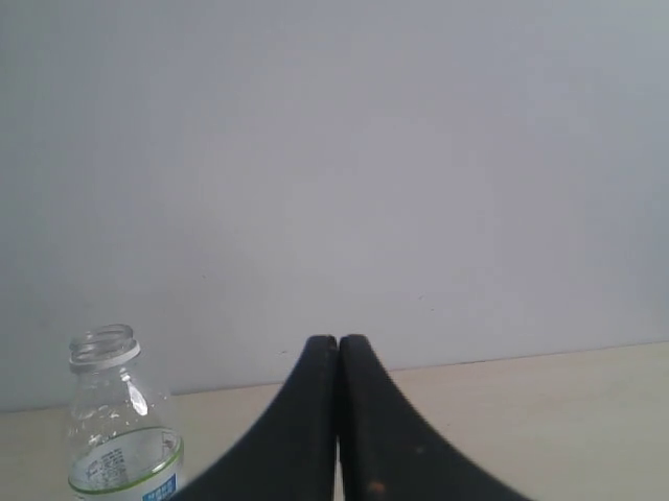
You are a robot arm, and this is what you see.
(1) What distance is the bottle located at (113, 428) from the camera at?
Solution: approx. 0.323m
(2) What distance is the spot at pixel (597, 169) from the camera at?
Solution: approx. 0.649m
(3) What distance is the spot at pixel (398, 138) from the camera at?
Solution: approx. 0.638m
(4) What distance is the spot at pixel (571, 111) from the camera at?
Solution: approx. 0.627m
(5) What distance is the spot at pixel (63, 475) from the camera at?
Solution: approx. 0.583m
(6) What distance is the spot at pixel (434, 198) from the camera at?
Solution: approx. 0.661m
